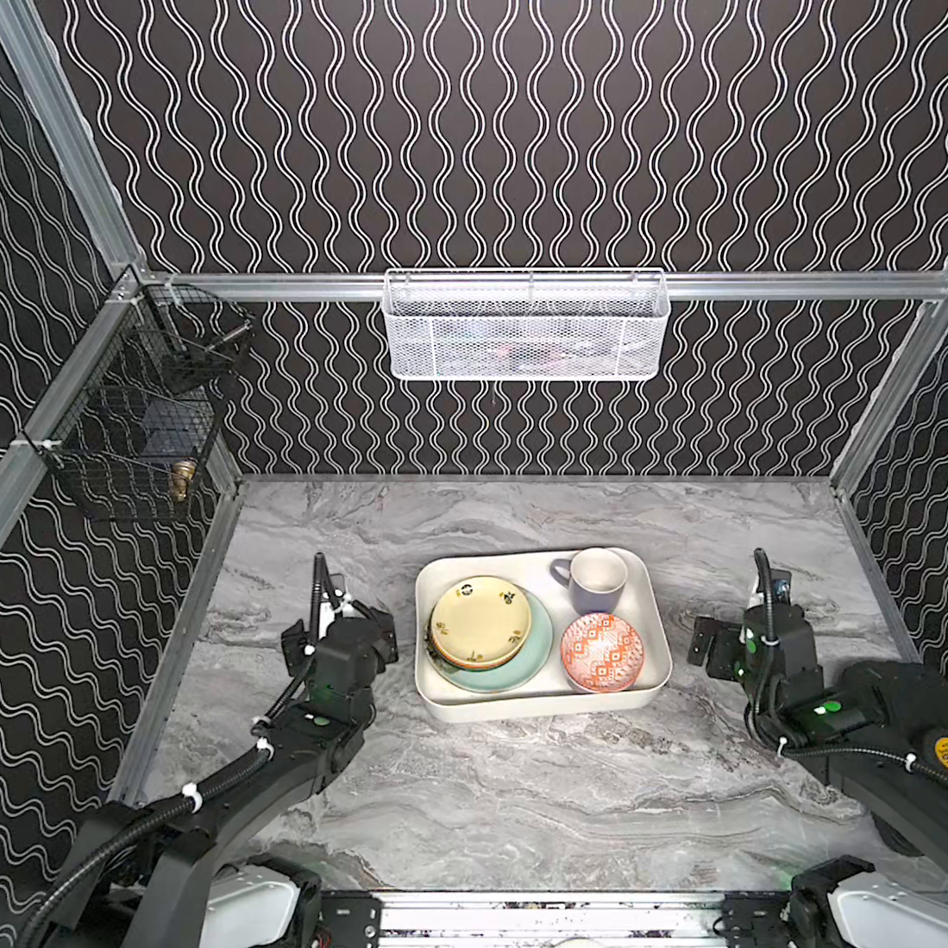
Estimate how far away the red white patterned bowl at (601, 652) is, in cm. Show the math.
Edges: (572, 623), (630, 681)
Real size ≈ 11.7 cm
Size in the image = √((630 - 572)² + (681 - 623)²) = 82 px
Focal length ≈ 640 px
Distance from the camera = focal length × real size / size in the image = 640 × 11.7 / 82 = 91.3 cm
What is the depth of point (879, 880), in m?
0.64
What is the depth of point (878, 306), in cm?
98.7
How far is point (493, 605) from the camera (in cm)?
99.4
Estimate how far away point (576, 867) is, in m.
0.81
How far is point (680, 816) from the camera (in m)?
0.85
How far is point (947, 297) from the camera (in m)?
0.94
